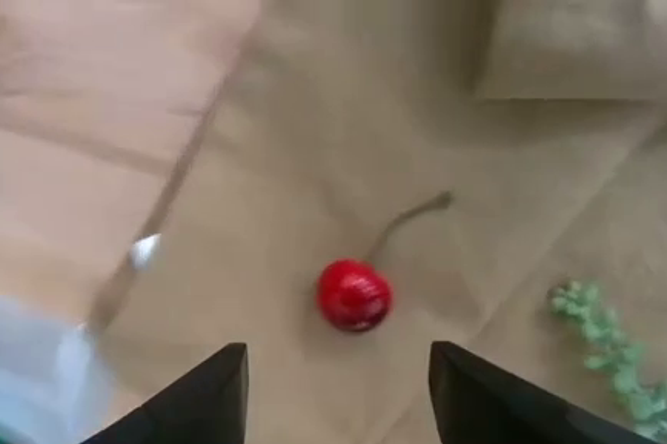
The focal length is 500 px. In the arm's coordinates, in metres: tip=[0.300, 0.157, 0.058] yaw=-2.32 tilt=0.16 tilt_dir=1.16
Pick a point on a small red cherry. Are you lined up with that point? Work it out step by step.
Small red cherry: at (352, 295)
Going straight down, the gripper lands at: (357, 274)
Gap right in the image ~ -0.001 m
Gap up in the image ~ -0.006 m
Image right, in the arm's axes = (cos(yaw), sin(yaw)) = (cos(-2.32), sin(-2.32)) = (-0.681, -0.732)
Image up, in the arm's axes = (-sin(yaw), cos(yaw)) = (0.732, -0.681)
Move = gap right * image right + gap up * image up = -0.001 * (-0.681, -0.732) + (-0.006) * (0.732, -0.681) = (-0.004, 0.005) m
Goal = tip + move = (0.300, 0.157) + (-0.004, 0.005) = (0.296, 0.162) m
Distance to move = sqrt((-0.004)**2 + 0.005**2) = 0.006 m
Lined up (within 0.02 m)? 0.006 < 0.02, so yes
